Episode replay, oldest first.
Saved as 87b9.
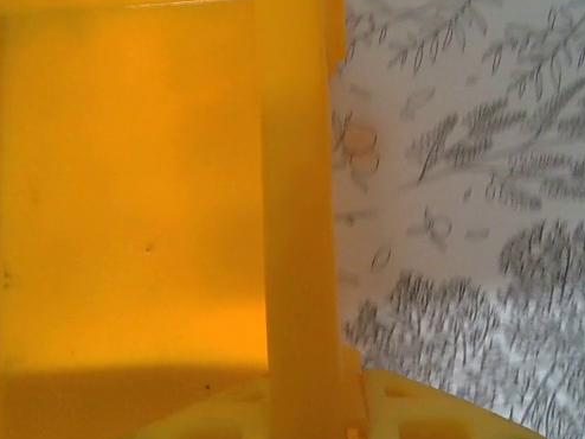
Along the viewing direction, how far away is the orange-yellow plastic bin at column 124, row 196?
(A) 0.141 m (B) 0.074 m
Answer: A
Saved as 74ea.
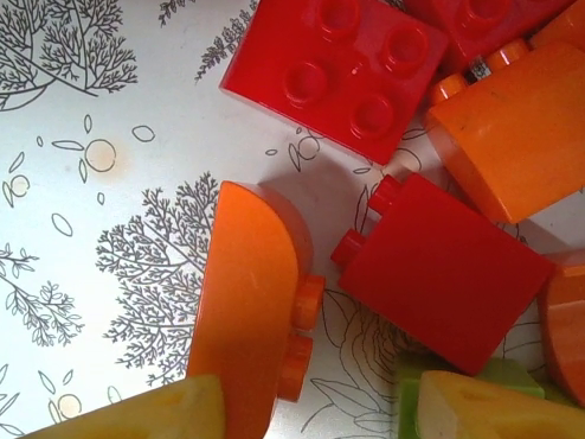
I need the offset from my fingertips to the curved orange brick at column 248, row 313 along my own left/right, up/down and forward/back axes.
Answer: 0.015 m to the left, 0.015 m up, 0.006 m forward
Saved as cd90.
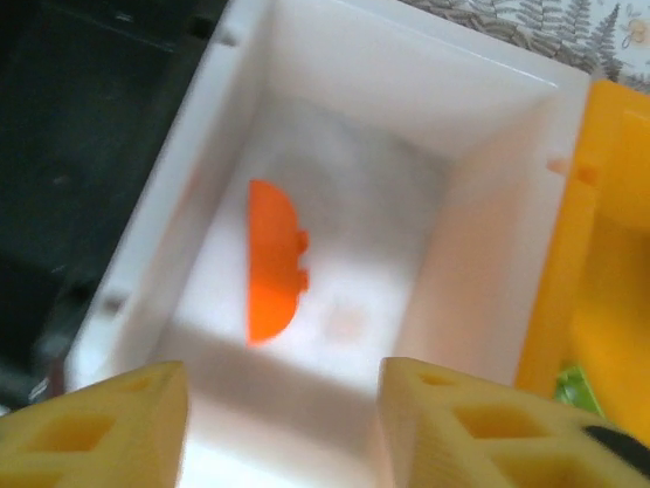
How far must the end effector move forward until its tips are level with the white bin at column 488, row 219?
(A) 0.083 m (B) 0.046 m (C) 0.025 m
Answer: A
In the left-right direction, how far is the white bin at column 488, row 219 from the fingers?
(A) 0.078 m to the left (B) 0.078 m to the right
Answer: B
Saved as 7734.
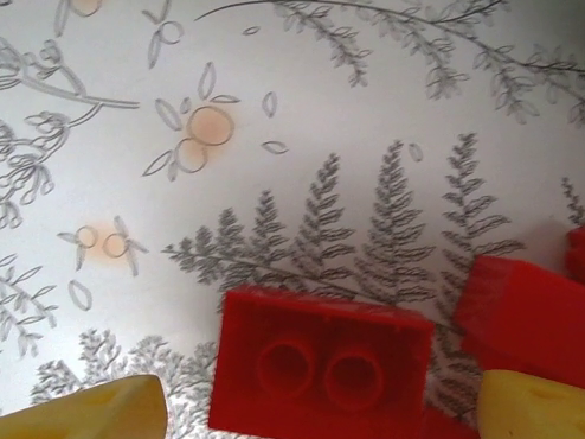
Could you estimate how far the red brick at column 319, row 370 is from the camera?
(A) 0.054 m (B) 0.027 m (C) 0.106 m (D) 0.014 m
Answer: C
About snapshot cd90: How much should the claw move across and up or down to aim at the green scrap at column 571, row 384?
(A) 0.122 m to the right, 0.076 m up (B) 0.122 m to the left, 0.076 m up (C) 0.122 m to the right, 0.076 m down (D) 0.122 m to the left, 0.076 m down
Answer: C
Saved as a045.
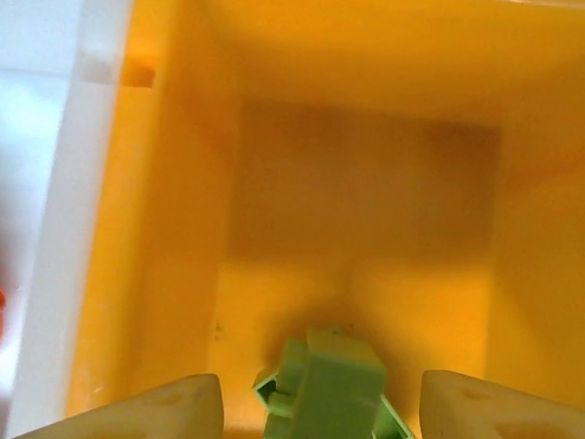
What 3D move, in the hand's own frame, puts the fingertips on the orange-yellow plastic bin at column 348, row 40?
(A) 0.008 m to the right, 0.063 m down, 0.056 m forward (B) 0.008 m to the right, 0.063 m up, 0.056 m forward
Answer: B
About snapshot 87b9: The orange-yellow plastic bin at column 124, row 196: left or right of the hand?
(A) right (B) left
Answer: B
